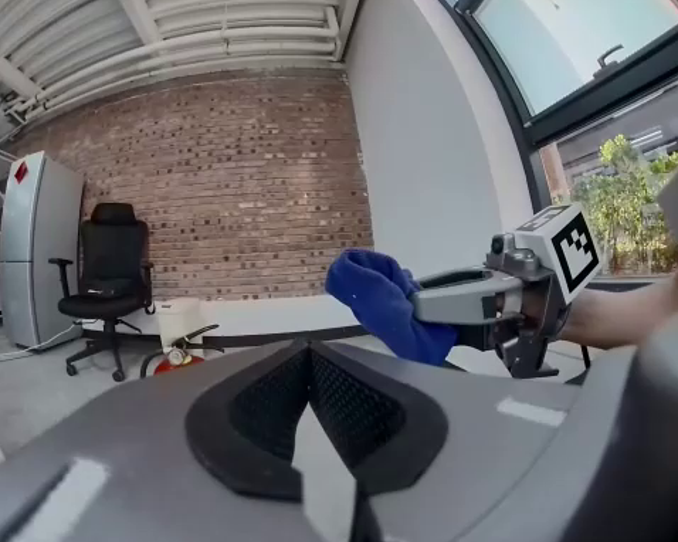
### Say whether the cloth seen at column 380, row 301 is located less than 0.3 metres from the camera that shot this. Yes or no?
Yes.

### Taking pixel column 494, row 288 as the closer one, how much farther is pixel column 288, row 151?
Around 1.383 metres.

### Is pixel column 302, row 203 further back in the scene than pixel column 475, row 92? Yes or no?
Yes.

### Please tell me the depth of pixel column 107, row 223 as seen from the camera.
Around 1.007 metres.

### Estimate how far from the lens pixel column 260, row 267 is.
Around 1.536 metres.

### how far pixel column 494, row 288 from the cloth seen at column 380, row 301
Around 0.095 metres.

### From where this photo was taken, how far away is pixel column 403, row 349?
Around 0.182 metres.

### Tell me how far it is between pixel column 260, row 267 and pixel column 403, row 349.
Around 1.503 metres.

